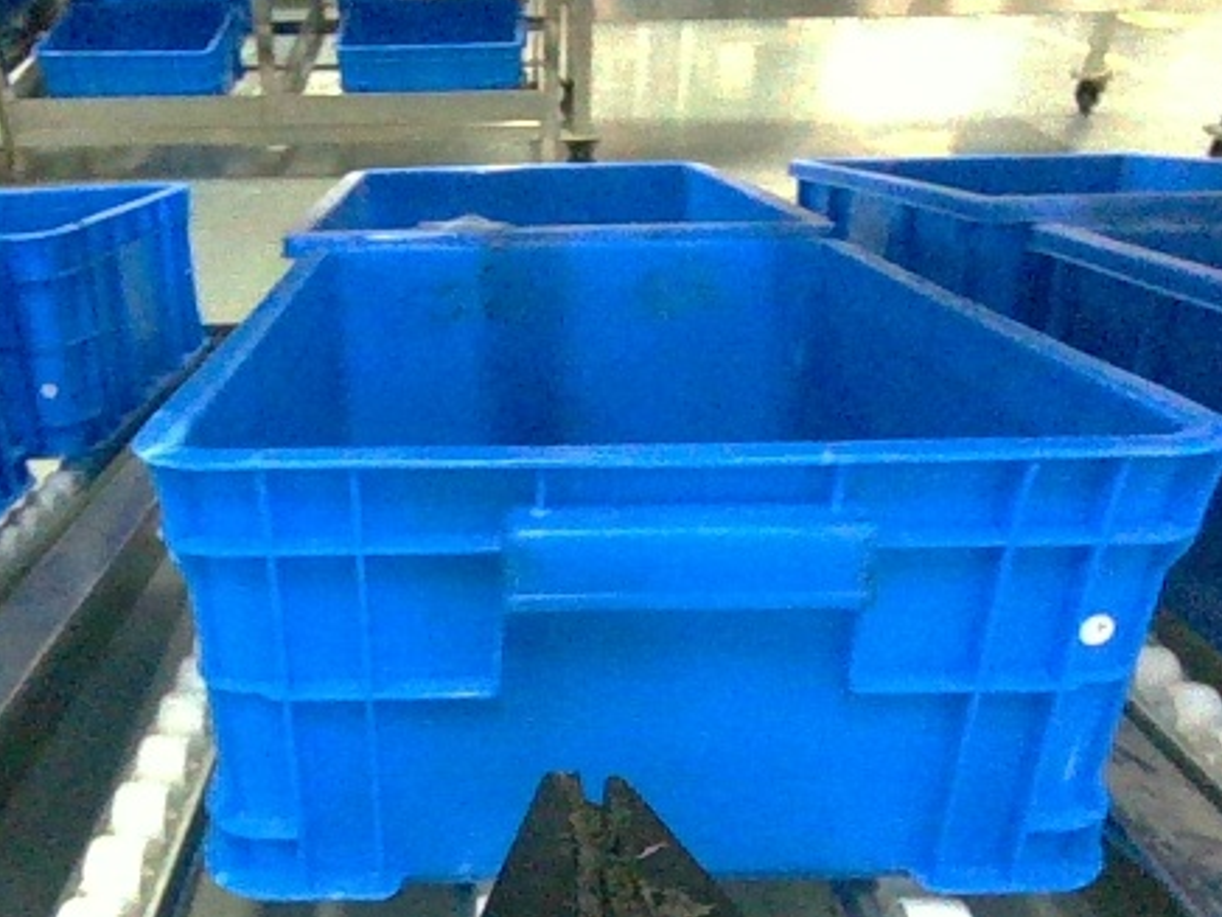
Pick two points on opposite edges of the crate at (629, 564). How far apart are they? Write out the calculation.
Real span: about 29.4 cm
Endpoints: (184, 569), (1173, 560)
Span in the image = sqrt((1173 - 184)^2 + (569 - 560)^2) = 989 px
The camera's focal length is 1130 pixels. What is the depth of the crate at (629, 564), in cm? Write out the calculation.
Distance = focal length * real span / span in the image = 1130 * 29.4 / 989 = 33.6 cm
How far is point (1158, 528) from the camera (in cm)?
32.2
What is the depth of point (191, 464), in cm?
31.1
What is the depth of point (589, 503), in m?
0.316
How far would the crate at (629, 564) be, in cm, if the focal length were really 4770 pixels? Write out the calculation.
Distance = focal length * real span / span in the image = 4770 * 29.4 / 989 = 141.8 cm
